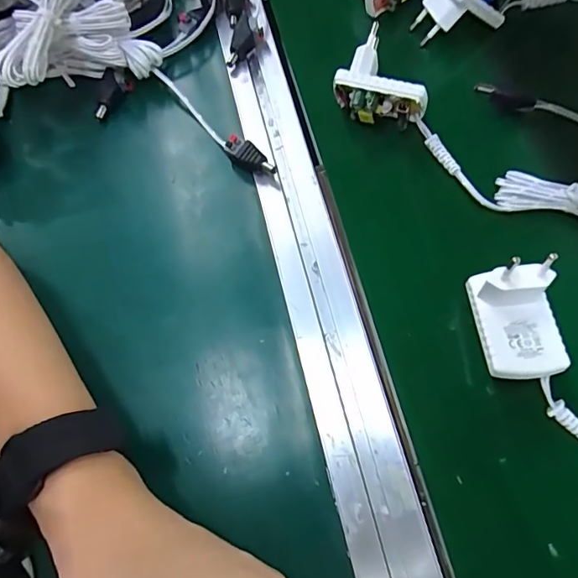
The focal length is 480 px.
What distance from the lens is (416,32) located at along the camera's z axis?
0.37 meters

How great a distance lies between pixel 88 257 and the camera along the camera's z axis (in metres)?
0.31

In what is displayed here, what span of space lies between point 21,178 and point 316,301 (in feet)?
0.77

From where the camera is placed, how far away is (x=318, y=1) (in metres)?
0.47

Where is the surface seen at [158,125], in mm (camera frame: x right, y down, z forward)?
(-94, -118, 347)

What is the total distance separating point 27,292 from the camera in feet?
0.86

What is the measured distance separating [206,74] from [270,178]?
122 millimetres

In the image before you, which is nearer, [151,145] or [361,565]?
[361,565]

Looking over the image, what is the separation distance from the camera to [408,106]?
30.7cm

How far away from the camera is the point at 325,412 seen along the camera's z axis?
10.20 inches

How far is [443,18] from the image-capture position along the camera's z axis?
34.0 cm

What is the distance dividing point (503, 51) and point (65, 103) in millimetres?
340

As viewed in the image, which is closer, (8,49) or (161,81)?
(8,49)

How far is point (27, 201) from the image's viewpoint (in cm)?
33.5

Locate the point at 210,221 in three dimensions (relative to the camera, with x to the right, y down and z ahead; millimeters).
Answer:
(-52, -44, 313)

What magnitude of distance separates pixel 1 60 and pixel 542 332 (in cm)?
36.6

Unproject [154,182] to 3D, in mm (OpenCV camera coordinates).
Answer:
(-91, -72, 324)

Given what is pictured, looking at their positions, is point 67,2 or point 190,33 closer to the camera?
point 67,2

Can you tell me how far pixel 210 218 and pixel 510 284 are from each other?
184 millimetres

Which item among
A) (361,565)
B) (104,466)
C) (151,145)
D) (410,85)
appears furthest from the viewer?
(151,145)

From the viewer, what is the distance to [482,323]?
0.26 metres

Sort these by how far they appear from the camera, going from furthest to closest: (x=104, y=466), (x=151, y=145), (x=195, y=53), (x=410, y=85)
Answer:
(x=195, y=53)
(x=151, y=145)
(x=410, y=85)
(x=104, y=466)

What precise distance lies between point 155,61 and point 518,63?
0.28 meters
